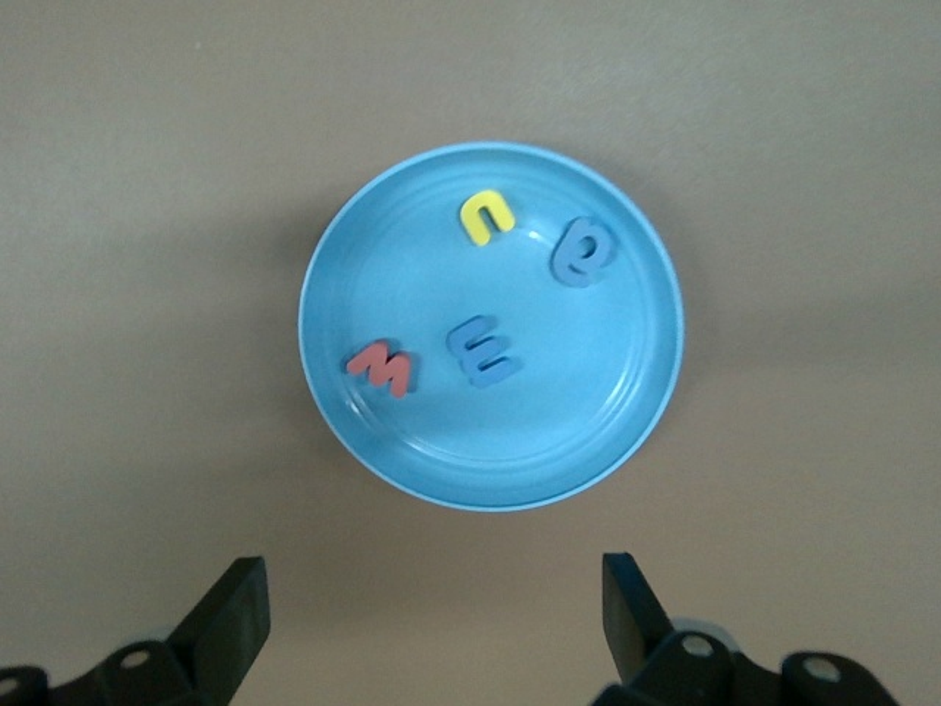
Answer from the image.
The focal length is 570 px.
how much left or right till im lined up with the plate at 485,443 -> right 2 cm
